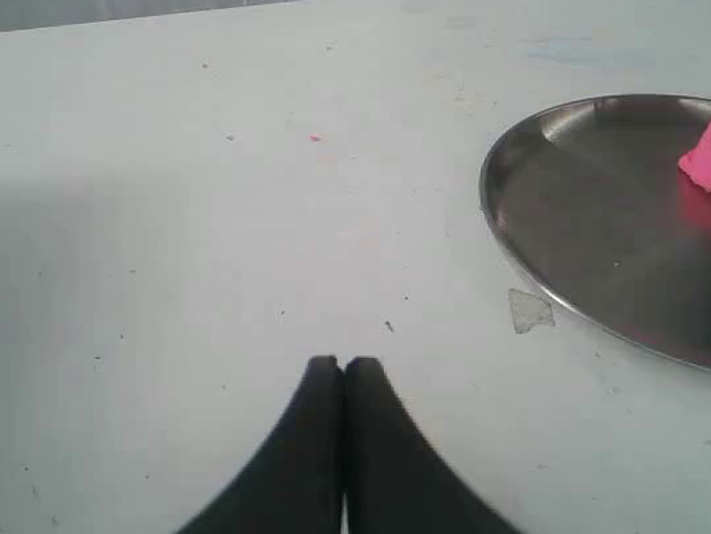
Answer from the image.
Pick the farther one: the plate @ <576, 219> or pixel <636, 472>. -> The plate @ <576, 219>.
From where the camera is, is pixel <48, 365> the more distant one compared to pixel <681, 225>? (yes/no) -> No.
Which is farther away in this picture, pixel <233, 294> or pixel <396, 444>? -> Pixel <233, 294>.
In this picture, how far from the camera is pixel <666, 366>? -> 11.9 inches.
Compute the depth of pixel <710, 317> in camera coordinates. -> 12.7 inches.
how far between the plate @ <576, 219> and pixel <396, 444> -> 12.9 inches.
